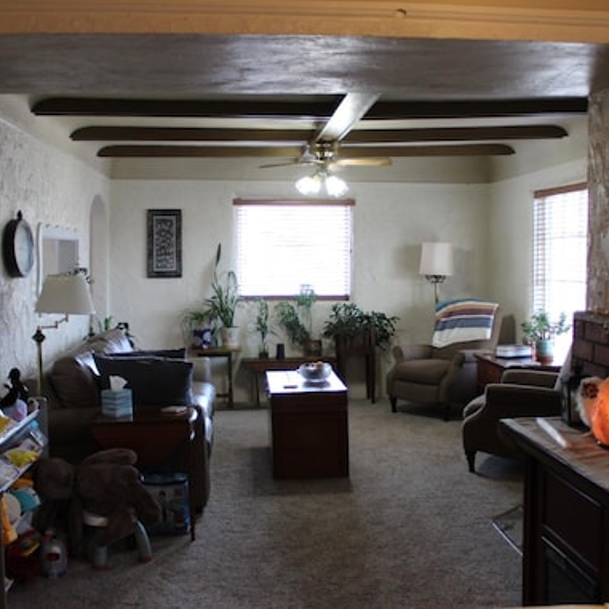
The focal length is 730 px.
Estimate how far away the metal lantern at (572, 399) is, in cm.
261.3
